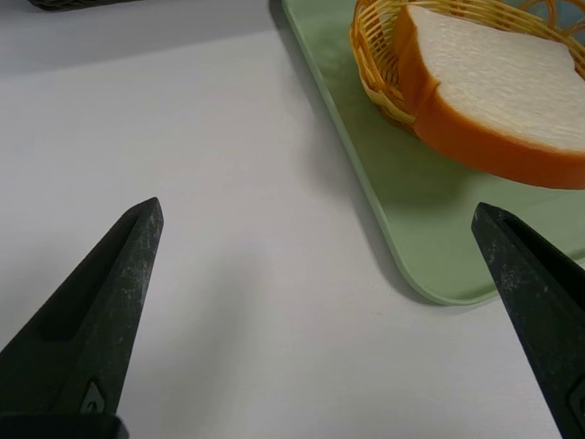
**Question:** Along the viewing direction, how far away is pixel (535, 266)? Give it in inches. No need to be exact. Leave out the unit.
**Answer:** 4

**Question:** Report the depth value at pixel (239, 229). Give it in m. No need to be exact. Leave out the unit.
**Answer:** 0.24

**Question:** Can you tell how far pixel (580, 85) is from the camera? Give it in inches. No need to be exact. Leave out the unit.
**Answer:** 9

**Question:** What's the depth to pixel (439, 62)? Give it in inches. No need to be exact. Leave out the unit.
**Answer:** 8

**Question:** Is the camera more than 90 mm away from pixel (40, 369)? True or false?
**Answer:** False

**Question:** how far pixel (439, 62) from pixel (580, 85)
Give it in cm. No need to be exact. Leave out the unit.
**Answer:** 8

